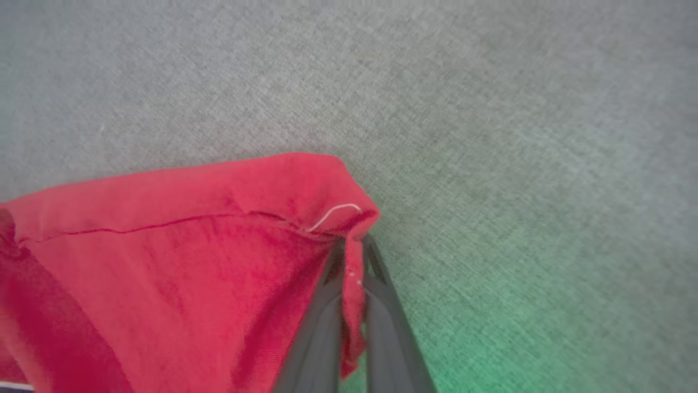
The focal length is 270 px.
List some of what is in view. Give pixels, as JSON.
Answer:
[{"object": "loose white thread", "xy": [331, 210]}]

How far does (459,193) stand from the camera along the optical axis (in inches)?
3.77

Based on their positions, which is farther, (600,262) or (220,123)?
(220,123)

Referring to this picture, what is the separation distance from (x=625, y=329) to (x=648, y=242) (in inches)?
1.20

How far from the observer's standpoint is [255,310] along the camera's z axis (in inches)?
3.91

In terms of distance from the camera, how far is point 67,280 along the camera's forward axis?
116 mm

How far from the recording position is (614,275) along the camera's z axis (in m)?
0.087

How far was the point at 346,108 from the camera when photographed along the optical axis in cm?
10.5

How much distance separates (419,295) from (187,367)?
3.72 inches

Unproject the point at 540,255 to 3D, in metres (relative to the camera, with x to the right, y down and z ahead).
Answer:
(0.066, 0.021, 0.091)

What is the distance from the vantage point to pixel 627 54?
0.301 feet

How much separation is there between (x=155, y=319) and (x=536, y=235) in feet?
0.487

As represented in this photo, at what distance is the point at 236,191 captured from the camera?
0.331ft

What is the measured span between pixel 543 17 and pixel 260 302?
0.149 metres

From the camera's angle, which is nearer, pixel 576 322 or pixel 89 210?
pixel 576 322

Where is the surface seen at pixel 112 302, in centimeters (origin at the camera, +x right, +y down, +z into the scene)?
(-10.1, 4.6, 11.2)

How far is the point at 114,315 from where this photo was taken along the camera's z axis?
111mm
